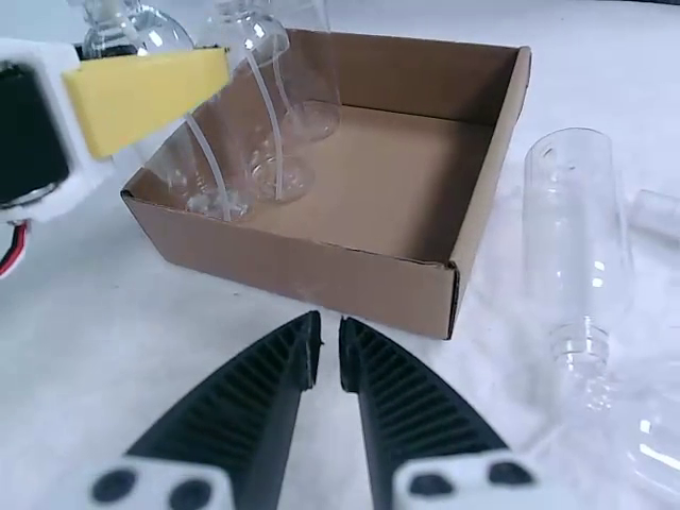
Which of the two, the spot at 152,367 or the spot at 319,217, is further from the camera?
The spot at 319,217
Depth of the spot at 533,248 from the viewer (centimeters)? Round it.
26 centimetres
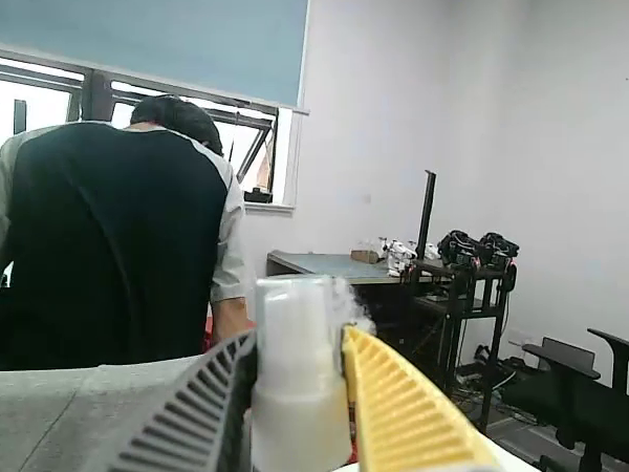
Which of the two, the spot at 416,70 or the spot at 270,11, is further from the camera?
The spot at 416,70
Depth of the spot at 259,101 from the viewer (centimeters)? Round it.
236 centimetres
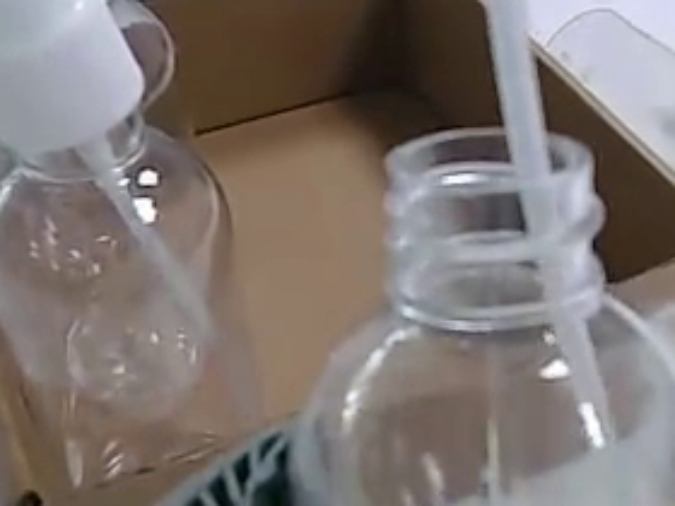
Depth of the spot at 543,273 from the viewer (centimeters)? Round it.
12 centimetres
